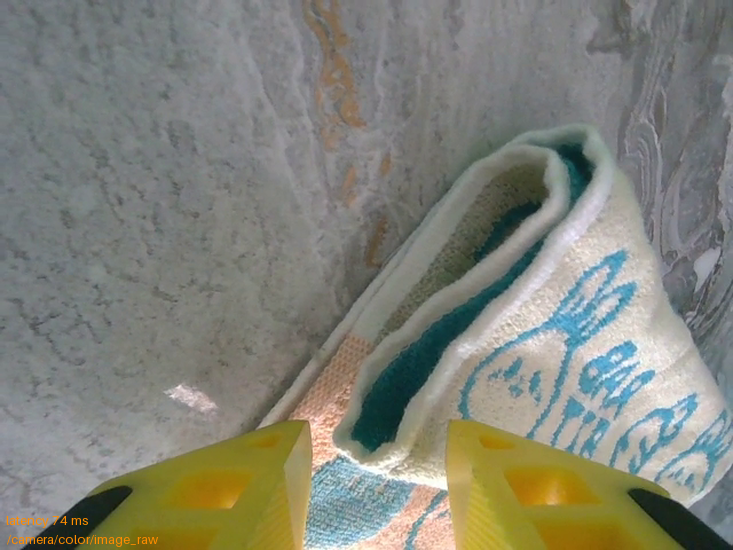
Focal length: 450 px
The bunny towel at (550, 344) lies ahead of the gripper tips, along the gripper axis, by 3.2 centimeters.
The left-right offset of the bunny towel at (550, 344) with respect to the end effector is 4.6 centimeters to the right.
